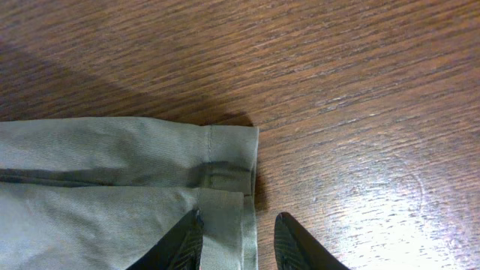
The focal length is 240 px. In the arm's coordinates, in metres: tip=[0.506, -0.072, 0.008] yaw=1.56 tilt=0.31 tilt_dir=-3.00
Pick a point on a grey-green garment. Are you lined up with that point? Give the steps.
Grey-green garment: at (106, 177)
Where the gripper would land: (237, 220)
Offset right in the image ~ -0.058 m
Offset up in the image ~ 0.014 m
Image right, in the arm's axes = (cos(yaw), sin(yaw)) = (cos(1.56), sin(1.56)) = (0.011, 1.000)
Image up, in the arm's axes = (-sin(yaw), cos(yaw)) = (-1.000, 0.011)
Move = offset right * image right + offset up * image up = -0.058 * (0.011, 1.000) + 0.014 * (-1.000, 0.011) = (-0.015, -0.058) m
Goal = tip + move = (0.506, -0.072) + (-0.015, -0.058) = (0.491, -0.130) m
Length of the move = sqrt((-0.015)**2 + (-0.058)**2) = 0.060 m
Lined up (within 0.02 m)? 0.060 >= 0.02, so no
